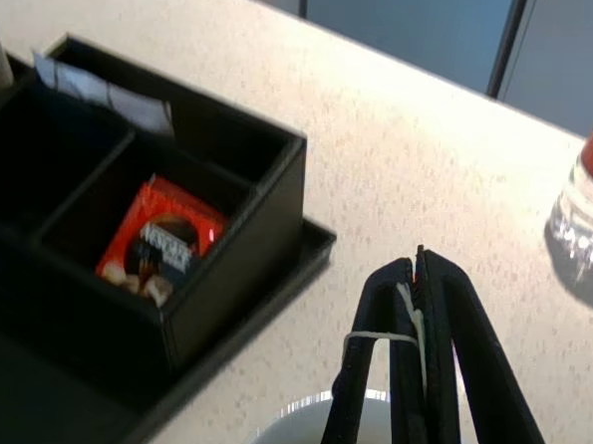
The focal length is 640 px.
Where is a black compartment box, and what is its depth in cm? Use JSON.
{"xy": [26, 188], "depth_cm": 38.5}
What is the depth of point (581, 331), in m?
0.389
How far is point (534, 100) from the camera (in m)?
1.582
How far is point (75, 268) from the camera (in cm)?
29.8
